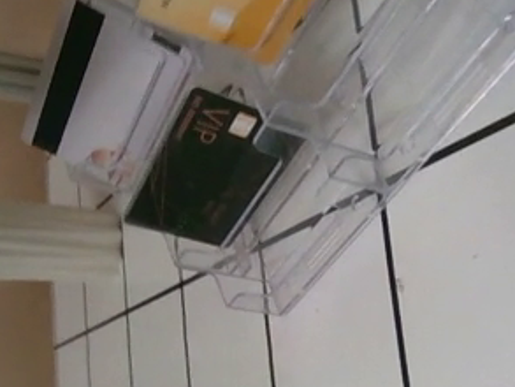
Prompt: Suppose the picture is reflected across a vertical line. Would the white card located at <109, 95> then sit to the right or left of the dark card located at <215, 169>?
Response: Right.

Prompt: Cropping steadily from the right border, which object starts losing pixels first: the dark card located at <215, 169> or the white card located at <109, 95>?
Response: The dark card.

